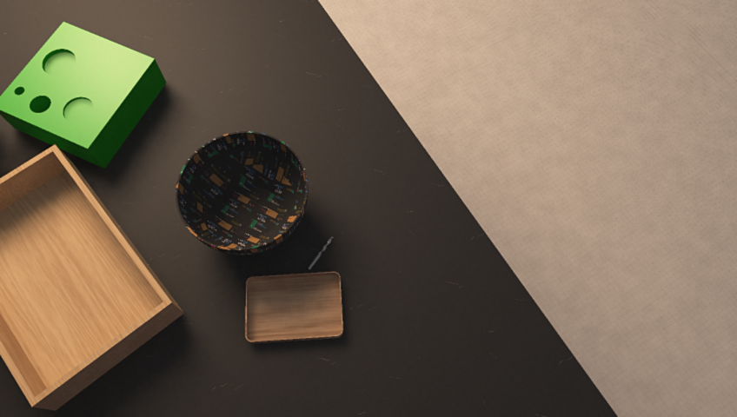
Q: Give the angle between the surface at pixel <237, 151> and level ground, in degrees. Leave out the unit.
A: 68
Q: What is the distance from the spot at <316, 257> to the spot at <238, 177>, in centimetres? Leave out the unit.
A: 18.3
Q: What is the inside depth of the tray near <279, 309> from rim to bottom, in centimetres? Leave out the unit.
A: 1.4
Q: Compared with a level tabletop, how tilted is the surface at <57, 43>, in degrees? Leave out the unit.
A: 0
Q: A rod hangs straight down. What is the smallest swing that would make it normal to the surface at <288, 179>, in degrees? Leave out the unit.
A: 53
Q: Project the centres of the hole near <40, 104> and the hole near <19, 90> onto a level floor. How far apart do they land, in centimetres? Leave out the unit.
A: 4.5
